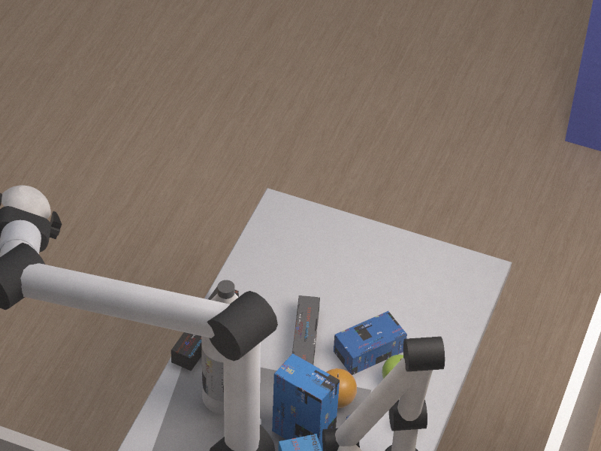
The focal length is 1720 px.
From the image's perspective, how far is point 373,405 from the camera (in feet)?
9.464

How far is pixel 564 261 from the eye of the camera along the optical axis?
4307 mm

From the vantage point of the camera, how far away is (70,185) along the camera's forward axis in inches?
174.55

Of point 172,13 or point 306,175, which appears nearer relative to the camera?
point 306,175

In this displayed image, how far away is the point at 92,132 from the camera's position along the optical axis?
14.987ft

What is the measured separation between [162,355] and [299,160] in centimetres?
73.5

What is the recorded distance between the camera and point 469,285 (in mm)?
3416

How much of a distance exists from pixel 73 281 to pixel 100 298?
55 mm

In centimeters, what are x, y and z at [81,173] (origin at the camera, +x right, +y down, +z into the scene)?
(-56.7, -13.5, 446.4)

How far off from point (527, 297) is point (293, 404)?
4.281 ft

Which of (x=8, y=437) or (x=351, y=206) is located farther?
(x=351, y=206)

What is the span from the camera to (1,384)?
3990mm

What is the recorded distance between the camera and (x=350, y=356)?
322.1cm

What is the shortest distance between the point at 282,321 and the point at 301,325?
0.066 m

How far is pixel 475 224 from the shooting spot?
4.385 meters

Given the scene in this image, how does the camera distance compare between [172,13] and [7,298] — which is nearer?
[7,298]

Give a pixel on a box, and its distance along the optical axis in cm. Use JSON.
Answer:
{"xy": [369, 343], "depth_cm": 323.9}

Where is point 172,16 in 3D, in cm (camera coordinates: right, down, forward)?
(-36.4, -59.5, 490.2)
